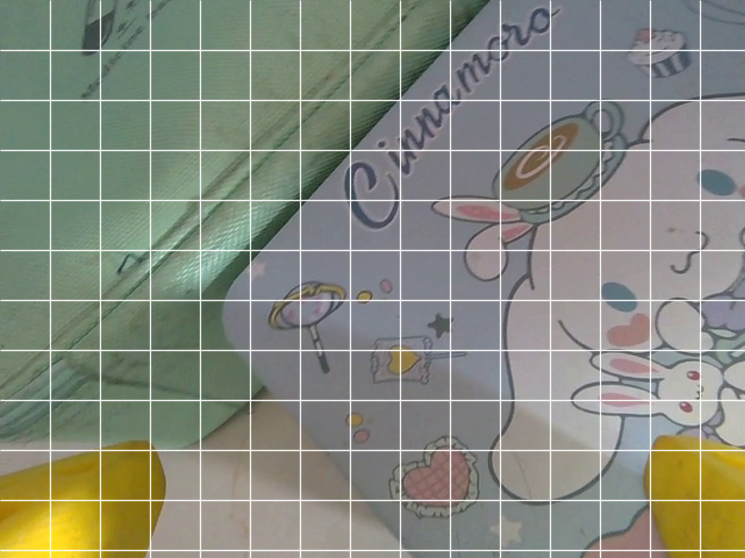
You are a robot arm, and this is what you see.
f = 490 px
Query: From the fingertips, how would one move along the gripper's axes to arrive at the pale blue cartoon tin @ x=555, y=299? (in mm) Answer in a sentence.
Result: To land the fingertips on the pale blue cartoon tin @ x=555, y=299, translate the gripper 34 millimetres to the right, 22 millimetres up and 28 millimetres forward.
